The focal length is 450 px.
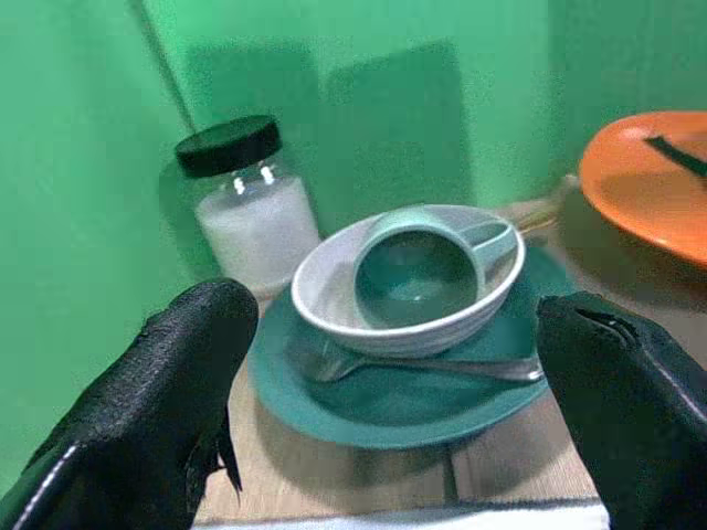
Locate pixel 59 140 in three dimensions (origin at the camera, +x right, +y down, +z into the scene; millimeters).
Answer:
(-200, -84, 303)

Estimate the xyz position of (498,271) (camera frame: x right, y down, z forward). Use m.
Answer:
(0.082, 0.003, 0.259)

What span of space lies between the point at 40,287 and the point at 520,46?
1.321ft

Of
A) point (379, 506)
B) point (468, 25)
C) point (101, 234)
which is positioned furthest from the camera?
point (468, 25)

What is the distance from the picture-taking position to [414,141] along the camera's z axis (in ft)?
1.40

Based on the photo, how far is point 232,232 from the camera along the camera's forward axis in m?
0.38

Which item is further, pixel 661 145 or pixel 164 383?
pixel 661 145

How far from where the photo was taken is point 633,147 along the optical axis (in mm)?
343

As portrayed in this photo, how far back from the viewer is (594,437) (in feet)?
0.25

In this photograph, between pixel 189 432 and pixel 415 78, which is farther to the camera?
pixel 415 78

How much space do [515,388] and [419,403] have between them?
0.06m

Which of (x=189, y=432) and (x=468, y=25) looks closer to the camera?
(x=189, y=432)

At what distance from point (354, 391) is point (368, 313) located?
0.05 metres

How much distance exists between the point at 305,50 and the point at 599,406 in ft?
1.28

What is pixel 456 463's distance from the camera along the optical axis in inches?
9.09

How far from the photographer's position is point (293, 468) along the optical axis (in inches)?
10.00

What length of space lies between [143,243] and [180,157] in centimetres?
7.4

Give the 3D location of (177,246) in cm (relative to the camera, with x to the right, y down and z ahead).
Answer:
(-15.4, -1.6, 38.9)

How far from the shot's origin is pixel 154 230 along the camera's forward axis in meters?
0.37

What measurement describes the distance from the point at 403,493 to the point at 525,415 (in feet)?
0.25

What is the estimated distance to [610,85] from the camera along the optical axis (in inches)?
15.45

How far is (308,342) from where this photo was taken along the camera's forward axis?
1.002 ft

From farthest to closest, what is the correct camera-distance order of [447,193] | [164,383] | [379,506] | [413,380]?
[447,193] > [413,380] > [379,506] > [164,383]
